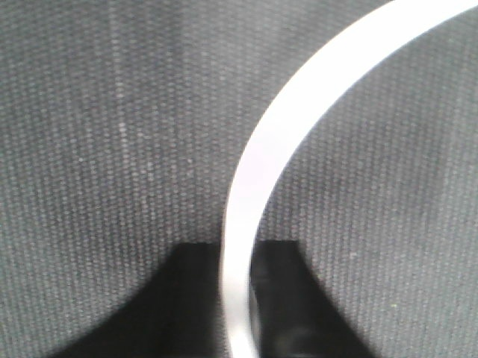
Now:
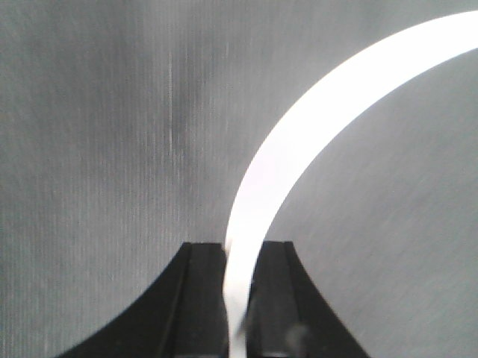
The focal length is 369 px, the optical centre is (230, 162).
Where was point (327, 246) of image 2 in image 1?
[432, 309]
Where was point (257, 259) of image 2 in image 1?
moved
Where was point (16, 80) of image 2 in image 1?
out of view
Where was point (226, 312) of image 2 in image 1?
moved
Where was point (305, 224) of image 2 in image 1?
[395, 274]
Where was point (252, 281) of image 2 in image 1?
moved
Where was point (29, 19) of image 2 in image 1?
out of view
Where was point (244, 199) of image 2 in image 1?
moved
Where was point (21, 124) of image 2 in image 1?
out of view
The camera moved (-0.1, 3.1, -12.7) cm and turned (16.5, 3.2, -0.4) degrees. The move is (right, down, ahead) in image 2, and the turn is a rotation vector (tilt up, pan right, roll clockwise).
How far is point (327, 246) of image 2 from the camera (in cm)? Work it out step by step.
Match in image 1: (432, 309)
Lens distortion: small
Without the rotation = (432, 309) rotated by (-16.5, -3.2, 0.4) degrees = (437, 447)
Disparity in y = 447 - 246 = 201 px
Pixels from centre = 447 - 162 = 285 px
Depth = (focal length * move down - pixels from centre * move ahead) / disparity = (369 * 3.1 - 285 * (-12.7)) / 201 = (1143.9 - (-3619.5)) / 201 = 4763.4 / 201 = 23.7 cm
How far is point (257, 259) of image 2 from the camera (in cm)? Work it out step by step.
Match in image 1: it moved, so can't triangulate
Depth ≈ 9.8 cm
